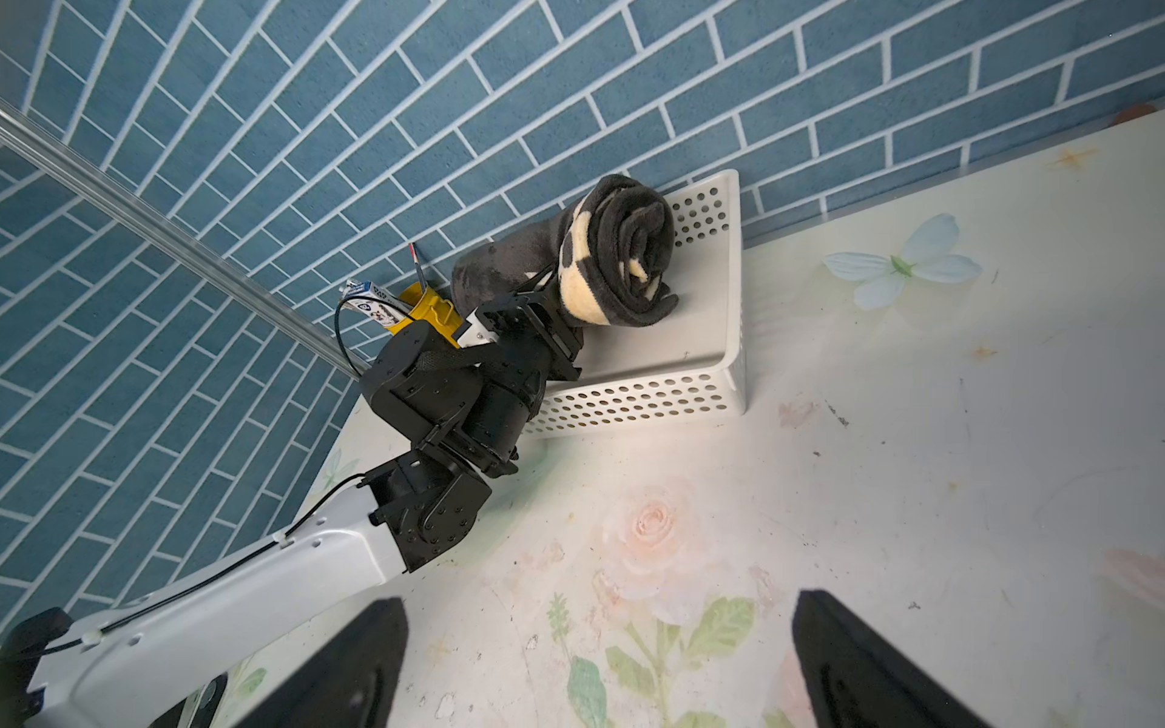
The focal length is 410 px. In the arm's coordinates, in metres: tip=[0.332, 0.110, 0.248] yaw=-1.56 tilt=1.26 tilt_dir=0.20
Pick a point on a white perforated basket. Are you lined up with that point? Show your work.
White perforated basket: pixel (689, 377)
Where the gripper would land if it went straight down: (786, 713)
Error right in the image ~ -0.001 m
Error up in the image ~ 0.202 m
Image right, in the arm's axes = (cos(yaw), sin(yaw)) = (cos(-1.56), sin(-1.56)) = (0.011, -1.000)
Image up, in the arm's axes = (-sin(yaw), cos(yaw)) = (1.000, 0.011)
Move = error right * image right + error up * image up = -0.001 * (0.011, -1.000) + 0.202 * (1.000, 0.011) = (0.202, 0.003) m
Goal = tip + move = (0.332, 0.110) + (0.202, 0.003) = (0.534, 0.113) m
Length of the move = sqrt(0.202**2 + 0.003**2) = 0.202 m
Lined up (within 0.02 m)? 0.202 >= 0.02, so no
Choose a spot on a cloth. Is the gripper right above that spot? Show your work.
Cloth: pixel (604, 241)
Where the gripper would land if it went straight down: (786, 713)
Error right in the image ~ -0.028 m
Error up in the image ~ 0.288 m
Image right, in the arm's axes = (cos(yaw), sin(yaw)) = (cos(-1.56), sin(-1.56)) = (0.011, -1.000)
Image up, in the arm's axes = (-sin(yaw), cos(yaw)) = (1.000, 0.011)
Move = error right * image right + error up * image up = -0.028 * (0.011, -1.000) + 0.288 * (1.000, 0.011) = (0.288, 0.031) m
Goal = tip + move = (0.332, 0.110) + (0.288, 0.031) = (0.620, 0.141) m
Length of the move = sqrt(0.288**2 + 0.031**2) = 0.290 m
Lined up (within 0.02 m)? 0.290 >= 0.02, so no
